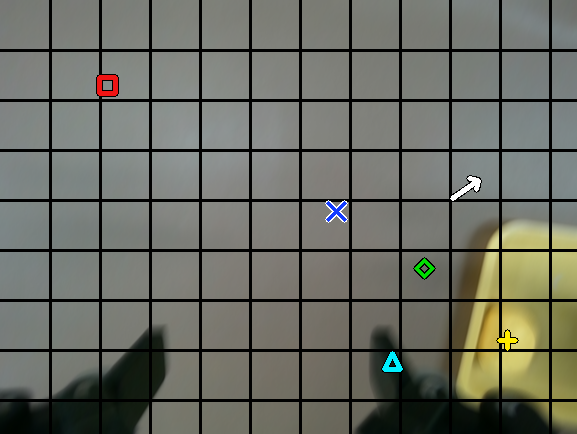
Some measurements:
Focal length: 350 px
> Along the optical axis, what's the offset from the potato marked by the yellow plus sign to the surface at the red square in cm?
approx. 7.7 centimetres
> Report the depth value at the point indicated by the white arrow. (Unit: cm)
approx. 46.5 centimetres
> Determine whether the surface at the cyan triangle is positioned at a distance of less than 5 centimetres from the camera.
no
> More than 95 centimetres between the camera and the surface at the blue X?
no
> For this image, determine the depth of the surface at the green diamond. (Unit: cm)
approx. 49.2 centimetres
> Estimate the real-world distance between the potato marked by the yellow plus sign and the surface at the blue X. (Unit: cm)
approx. 27.8 centimetres
